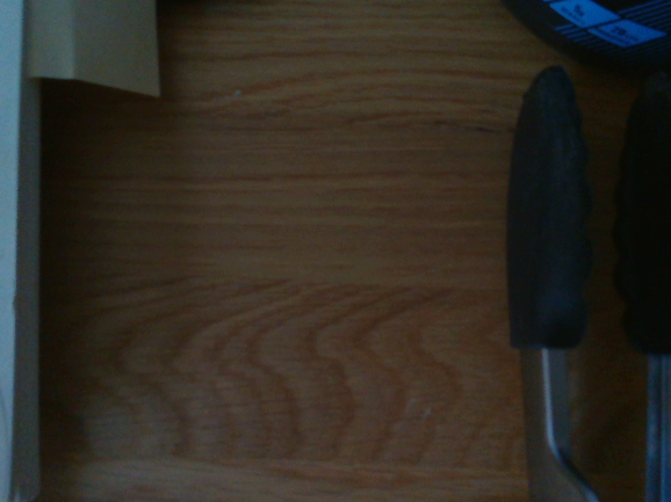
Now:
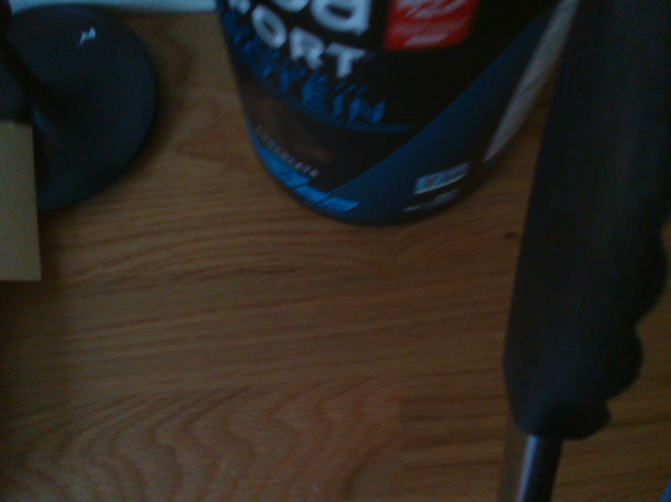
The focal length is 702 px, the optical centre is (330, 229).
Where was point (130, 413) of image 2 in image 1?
[276, 304]
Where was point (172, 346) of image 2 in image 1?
[338, 217]
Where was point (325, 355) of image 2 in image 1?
hidden
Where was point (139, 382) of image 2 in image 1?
[290, 262]
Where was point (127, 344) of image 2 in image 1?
[273, 208]
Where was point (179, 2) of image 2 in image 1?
out of view
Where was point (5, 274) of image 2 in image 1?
[114, 78]
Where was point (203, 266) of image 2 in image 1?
[386, 109]
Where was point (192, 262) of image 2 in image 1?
[369, 102]
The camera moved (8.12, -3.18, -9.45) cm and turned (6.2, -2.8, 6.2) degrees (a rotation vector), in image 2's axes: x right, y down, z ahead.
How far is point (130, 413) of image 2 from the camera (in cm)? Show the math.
Same point in image 1: (276, 304)
Lens distortion: small
With the camera's turn undone = (276, 304) rotated by (-6.2, 2.8, -6.2) degrees = (322, 385)
Parallax in x = 322 - 130 = 192 px
Pixels from centre = 322 - 330 = -8 px
Depth = (focal length · move right - pixels from centre · move ahead) / parallax = (702 · 8.12 - (-8) · (-9.45)) / 192 = (5700.24 - 75.6) / 192 = 5624.64 / 192 = 29.3 cm
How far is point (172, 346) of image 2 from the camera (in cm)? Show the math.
Same point in image 1: (338, 217)
Lens distortion: small
With the camera's turn undone = (338, 217) rotated by (-6.2, 2.8, -6.2) degrees = (375, 290)
Parallax in x = 375 - 172 = 203 px
Pixels from centre = 375 - 330 = 45 px
Depth = (focal length · move right - pixels from centre · move ahead) / parallax = (702 · 8.12 - 45 · (-9.45)) / 203 = (5700.24 - (-425.25)) / 203 = 6125.49 / 203 = 30.2 cm
